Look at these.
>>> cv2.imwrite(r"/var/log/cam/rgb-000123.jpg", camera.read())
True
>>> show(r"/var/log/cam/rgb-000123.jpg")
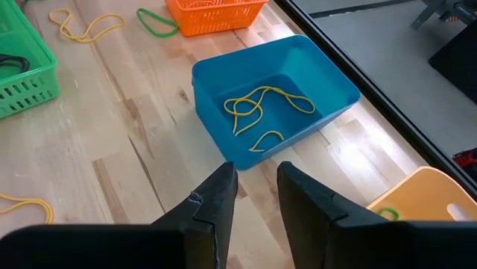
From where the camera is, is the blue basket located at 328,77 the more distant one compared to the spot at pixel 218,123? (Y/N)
Y
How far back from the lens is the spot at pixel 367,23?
~224.6 centimeters
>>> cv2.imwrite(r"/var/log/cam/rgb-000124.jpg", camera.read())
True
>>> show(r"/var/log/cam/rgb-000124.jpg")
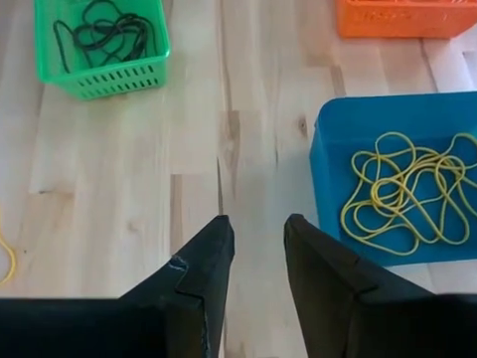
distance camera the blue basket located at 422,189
~29.4 centimeters
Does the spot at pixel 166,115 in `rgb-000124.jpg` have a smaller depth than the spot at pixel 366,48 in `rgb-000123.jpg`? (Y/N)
Y
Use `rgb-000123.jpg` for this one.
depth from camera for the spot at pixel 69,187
~23.6 centimeters
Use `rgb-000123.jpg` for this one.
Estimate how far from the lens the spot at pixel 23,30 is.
~27.5 centimeters
